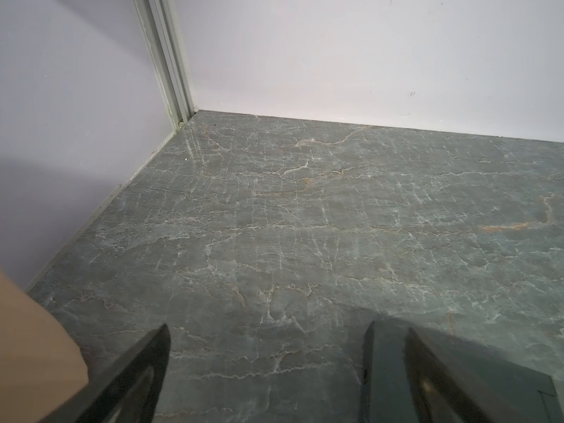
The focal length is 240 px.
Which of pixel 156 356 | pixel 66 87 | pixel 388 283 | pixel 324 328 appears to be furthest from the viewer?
pixel 66 87

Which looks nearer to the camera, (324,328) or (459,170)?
(324,328)

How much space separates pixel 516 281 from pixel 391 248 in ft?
0.34

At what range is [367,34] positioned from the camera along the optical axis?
33.6cm

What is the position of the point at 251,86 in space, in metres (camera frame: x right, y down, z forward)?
(-0.052, -0.201, 0.405)

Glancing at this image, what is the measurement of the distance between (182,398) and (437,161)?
1.206ft

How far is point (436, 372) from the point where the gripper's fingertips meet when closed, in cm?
5.3

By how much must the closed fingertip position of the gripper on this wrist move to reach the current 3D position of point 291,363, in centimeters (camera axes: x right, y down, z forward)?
(0.8, 4.9, 7.2)

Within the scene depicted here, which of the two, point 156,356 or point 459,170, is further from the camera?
point 459,170

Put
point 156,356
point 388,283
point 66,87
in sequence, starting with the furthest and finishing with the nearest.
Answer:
1. point 66,87
2. point 388,283
3. point 156,356

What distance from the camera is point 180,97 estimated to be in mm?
420

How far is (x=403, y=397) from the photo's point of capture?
0.437 feet

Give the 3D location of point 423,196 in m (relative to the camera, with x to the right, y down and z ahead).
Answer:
(0.164, -0.016, 0.277)

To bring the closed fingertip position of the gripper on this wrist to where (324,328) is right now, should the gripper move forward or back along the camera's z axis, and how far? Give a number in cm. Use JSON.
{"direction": "forward", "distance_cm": 8.7}

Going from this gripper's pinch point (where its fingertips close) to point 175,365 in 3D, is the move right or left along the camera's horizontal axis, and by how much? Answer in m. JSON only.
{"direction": "left", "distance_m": 0.073}

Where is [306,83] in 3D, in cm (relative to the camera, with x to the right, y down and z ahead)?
(4.1, -19.6, 38.9)

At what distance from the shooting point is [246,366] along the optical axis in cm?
16.6

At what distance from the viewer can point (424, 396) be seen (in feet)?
0.27

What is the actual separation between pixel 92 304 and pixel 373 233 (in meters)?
0.26

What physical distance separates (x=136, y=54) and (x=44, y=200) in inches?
8.87

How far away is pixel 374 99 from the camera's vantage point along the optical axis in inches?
15.26

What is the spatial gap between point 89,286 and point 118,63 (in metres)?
0.28

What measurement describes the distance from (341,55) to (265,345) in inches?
14.77

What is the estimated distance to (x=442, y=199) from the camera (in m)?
0.27

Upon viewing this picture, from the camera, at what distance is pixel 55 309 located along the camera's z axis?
0.19m

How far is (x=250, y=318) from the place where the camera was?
0.614 ft

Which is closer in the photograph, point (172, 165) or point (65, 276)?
point (65, 276)
